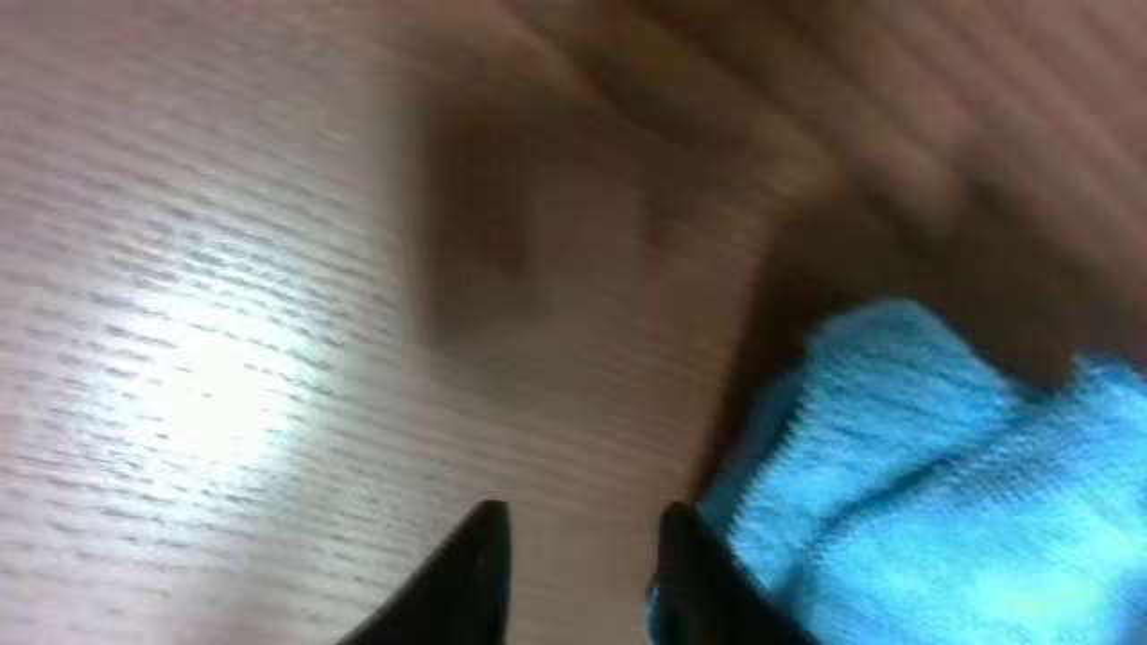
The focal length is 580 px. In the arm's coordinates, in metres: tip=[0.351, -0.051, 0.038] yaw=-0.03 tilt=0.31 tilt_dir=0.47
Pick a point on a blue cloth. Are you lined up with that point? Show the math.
Blue cloth: at (925, 500)
Going straight down, the gripper lands at: (517, 403)
Gap right in the image ≈ 0.074 m
Gap up in the image ≈ -0.008 m
Image right, in the arm's axes = (cos(yaw), sin(yaw)) = (cos(-0.03), sin(-0.03)) = (1.000, -0.030)
Image up, in the arm's axes = (-sin(yaw), cos(yaw)) = (0.030, 1.000)
Move = gap right · image right + gap up · image up = 0.074 · (1.000, -0.030) + (-0.008) · (0.030, 1.000) = (0.074, -0.010) m
New position = tip + move = (0.351, -0.051) + (0.074, -0.010) = (0.425, -0.061) m
Distance to move = √(0.074² + (-0.010)²) = 0.075 m
Lined up (within 0.02 m)? 0.075 ≥ 0.02, so no
